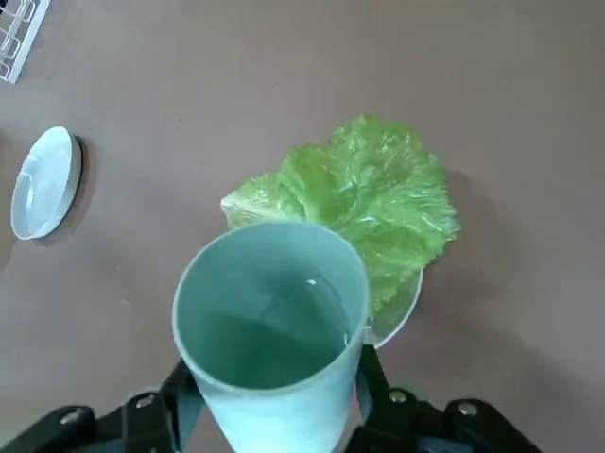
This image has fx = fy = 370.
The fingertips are 12 cm off the tabletop.
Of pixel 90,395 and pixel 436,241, pixel 436,241 is higher.
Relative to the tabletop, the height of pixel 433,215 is 6 cm.
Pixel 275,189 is 7 cm above the tabletop.
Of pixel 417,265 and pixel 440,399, pixel 417,265 is higher.
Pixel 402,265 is 6 cm above the tabletop.
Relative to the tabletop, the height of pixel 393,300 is 5 cm.
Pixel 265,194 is 7 cm above the tabletop.
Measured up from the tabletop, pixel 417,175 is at 6 cm.
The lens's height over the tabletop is 26 cm.
